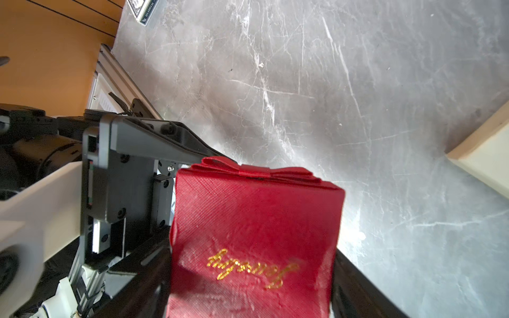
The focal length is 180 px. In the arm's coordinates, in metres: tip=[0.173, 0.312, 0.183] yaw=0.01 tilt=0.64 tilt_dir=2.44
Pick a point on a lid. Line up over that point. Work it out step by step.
Lid: at (253, 220)
Where the gripper would land: (250, 256)
Offset right in the image ~ 0.005 m
Offset up in the image ~ 0.022 m
Image right, in the arm's axes = (cos(yaw), sin(yaw)) = (cos(0.01), sin(0.01)) = (1.000, 0.010)
Image up, in the arm's axes = (-sin(yaw), cos(yaw)) = (-0.010, 1.000)
Move = offset right * image right + offset up * image up = 0.005 * (1.000, 0.010) + 0.022 * (-0.010, 1.000) = (0.005, 0.022) m
Target = tip + move = (0.173, 0.312) + (0.005, 0.022) = (0.178, 0.334) m
Distance to move = sqrt(0.005**2 + 0.022**2) = 0.023 m
Lined up to begin with (within 0.02 m)? 0.023 >= 0.02, so no
